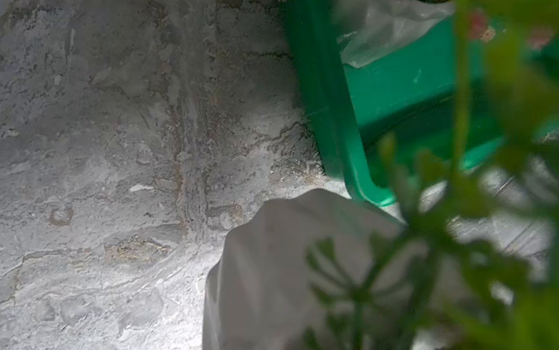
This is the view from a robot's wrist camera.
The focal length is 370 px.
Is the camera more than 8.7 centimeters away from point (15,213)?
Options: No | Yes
Yes
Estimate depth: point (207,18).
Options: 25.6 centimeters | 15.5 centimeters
25.6 centimeters
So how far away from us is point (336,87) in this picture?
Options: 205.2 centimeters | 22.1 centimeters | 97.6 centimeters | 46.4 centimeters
22.1 centimeters
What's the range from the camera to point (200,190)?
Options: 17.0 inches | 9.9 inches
9.9 inches
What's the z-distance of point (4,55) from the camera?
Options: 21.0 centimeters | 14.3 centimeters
21.0 centimeters
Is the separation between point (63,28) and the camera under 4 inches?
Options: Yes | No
No
